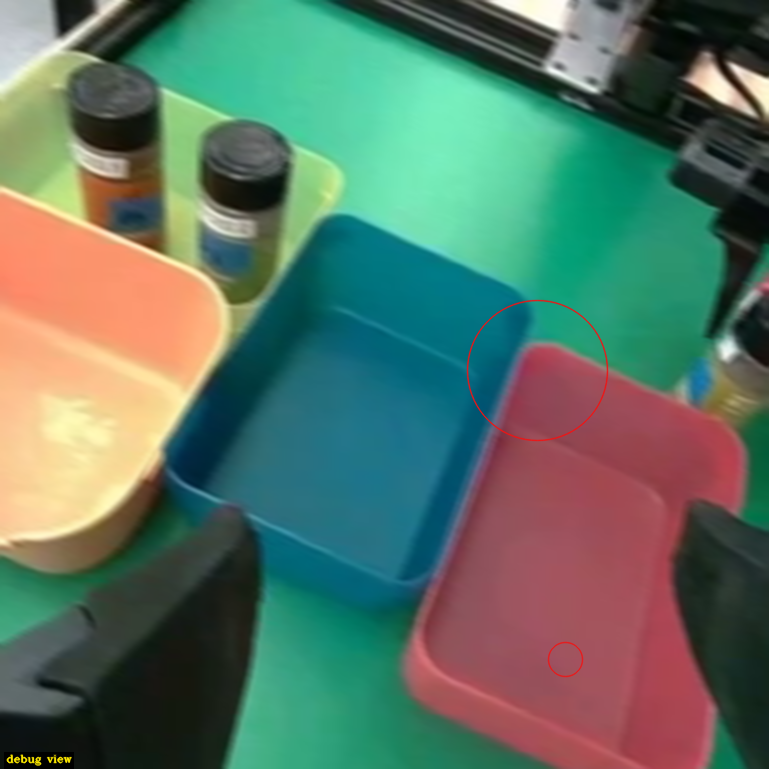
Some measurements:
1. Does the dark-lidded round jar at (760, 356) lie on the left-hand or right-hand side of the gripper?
Right
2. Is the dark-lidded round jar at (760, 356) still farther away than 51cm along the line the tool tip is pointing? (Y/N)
N
